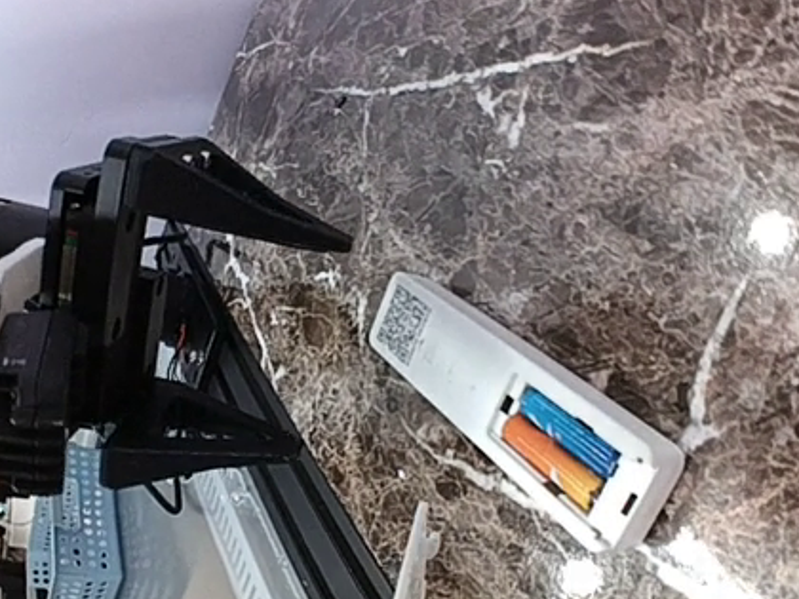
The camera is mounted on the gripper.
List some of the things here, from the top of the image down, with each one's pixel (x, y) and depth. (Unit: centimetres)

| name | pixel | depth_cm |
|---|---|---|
| blue battery | [573, 436] | 18.5 |
| orange battery | [545, 455] | 19.2 |
| white remote control | [602, 472] | 17.4 |

